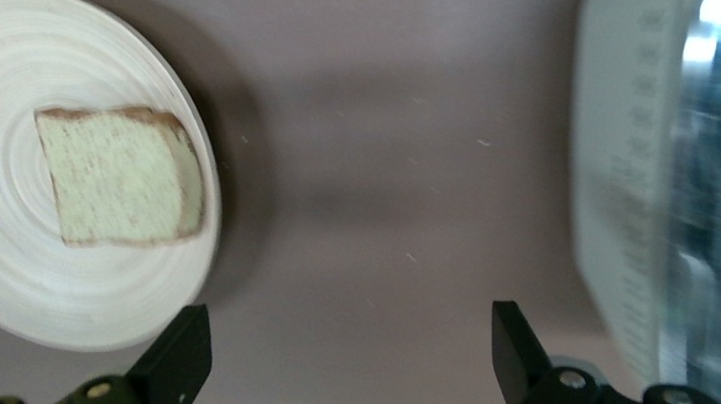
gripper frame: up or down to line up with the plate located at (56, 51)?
up

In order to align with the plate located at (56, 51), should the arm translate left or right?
left

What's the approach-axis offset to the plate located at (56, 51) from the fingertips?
222 millimetres

